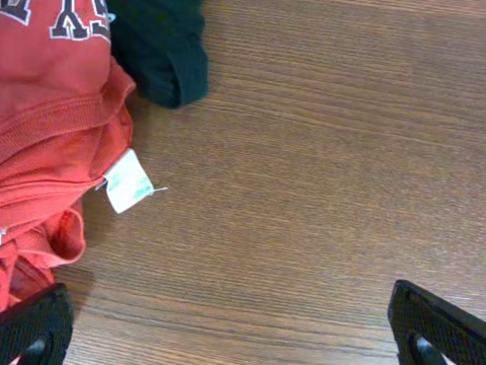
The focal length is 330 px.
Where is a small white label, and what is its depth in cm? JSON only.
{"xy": [129, 188], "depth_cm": 24.2}
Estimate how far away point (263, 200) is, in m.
0.240
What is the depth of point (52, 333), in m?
0.086
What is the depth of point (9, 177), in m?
0.193
